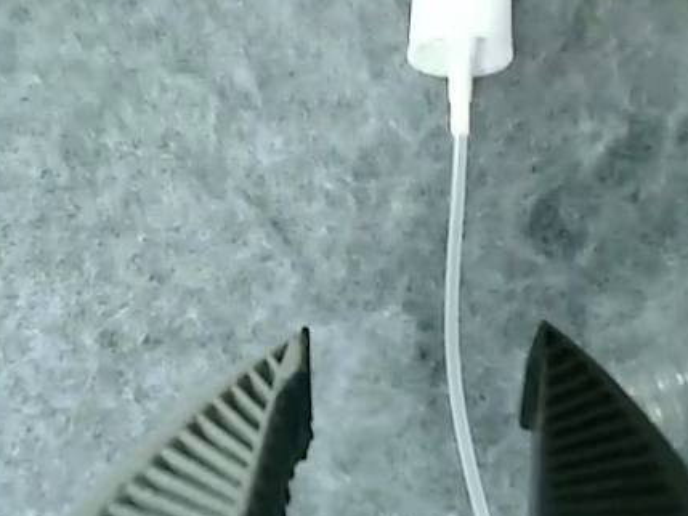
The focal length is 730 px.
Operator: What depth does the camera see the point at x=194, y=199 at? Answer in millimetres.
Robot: The camera is 158 millimetres from the point at x=194, y=199.
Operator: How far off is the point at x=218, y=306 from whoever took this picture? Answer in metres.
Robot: Estimated at 0.158 metres.
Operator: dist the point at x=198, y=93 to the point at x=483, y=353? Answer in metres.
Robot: They're about 0.083 metres apart.
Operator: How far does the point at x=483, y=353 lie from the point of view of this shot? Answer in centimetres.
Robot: That's 15.3 centimetres.
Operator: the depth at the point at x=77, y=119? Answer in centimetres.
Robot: Approximately 16.2 centimetres.
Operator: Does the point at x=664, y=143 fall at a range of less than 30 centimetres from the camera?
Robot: Yes.
